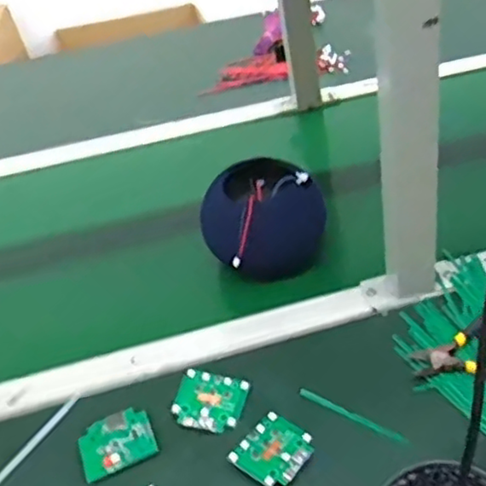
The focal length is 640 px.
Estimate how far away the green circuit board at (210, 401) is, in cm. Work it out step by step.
Endpoints: (175, 395), (243, 410)
Physical size ≈ 6.2 cm
Size in the image = √((243 - 175)² + (410 - 395)²) = 70 px
Depth = focal length × physical size / size in the image = 640 × 6.2 / 70 = 56.7 cm
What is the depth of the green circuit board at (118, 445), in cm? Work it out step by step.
Endpoints: (80, 460), (152, 427)
Physical size ≈ 6.8 cm
Size in the image = √((152 - 80)² + (460 - 427)²) = 79 px
Depth = focal length × physical size / size in the image = 640 × 6.8 / 79 = 55.1 cm
